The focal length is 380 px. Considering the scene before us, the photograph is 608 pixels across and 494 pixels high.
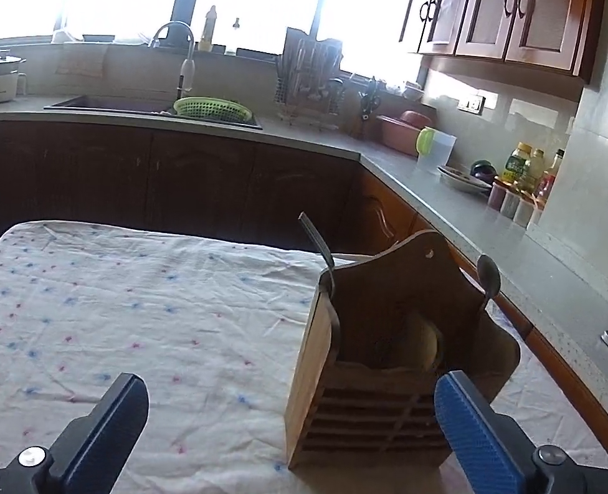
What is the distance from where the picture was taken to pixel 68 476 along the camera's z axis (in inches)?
2.25

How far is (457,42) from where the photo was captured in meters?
1.214

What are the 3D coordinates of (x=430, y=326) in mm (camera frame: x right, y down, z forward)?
(83, 52, 239)

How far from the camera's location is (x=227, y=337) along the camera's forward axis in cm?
38.9

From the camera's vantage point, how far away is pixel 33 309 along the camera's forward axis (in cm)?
33.6

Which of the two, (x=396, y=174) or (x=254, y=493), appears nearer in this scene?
(x=254, y=493)

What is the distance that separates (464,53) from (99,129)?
4.240 ft

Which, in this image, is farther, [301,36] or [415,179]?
[301,36]

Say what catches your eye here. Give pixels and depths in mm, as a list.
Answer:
- green basket [214,109]: 1268 mm

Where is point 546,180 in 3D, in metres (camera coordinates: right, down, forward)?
(0.762, -0.220, 1.020)

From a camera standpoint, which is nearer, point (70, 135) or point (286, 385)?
point (286, 385)

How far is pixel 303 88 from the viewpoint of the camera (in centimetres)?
151.7

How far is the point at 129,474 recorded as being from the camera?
220 millimetres

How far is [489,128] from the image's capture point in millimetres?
1439

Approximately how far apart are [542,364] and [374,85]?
1.397 m

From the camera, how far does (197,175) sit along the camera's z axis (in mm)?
1255

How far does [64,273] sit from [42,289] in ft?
0.141

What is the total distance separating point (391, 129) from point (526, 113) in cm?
62.7
